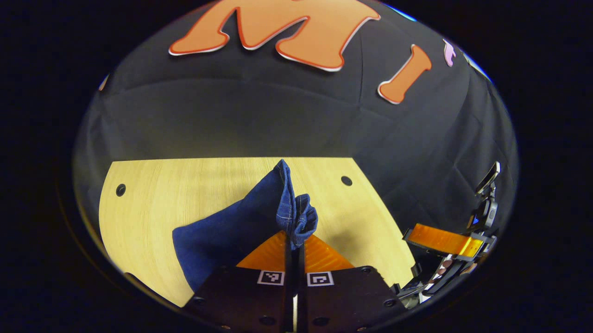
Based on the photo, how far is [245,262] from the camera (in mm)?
77

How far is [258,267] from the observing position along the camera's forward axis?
72mm

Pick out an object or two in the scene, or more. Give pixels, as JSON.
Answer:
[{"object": "wooden table", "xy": [162, 194]}, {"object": "blue jeans", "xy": [222, 231]}]
